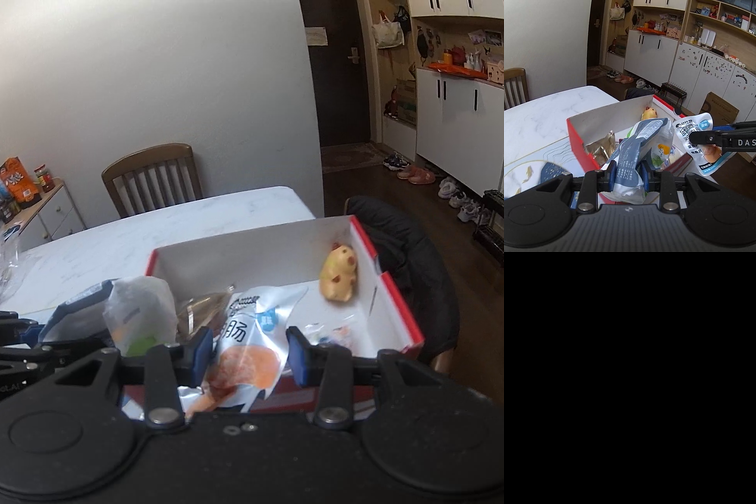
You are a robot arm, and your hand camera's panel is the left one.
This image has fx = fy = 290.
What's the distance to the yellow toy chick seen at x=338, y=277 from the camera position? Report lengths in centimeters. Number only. 36.5
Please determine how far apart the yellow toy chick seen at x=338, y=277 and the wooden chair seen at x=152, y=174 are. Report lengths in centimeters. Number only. 117.1
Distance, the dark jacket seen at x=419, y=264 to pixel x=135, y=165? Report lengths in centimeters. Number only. 123.3
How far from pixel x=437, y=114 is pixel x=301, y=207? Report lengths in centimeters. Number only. 200.6
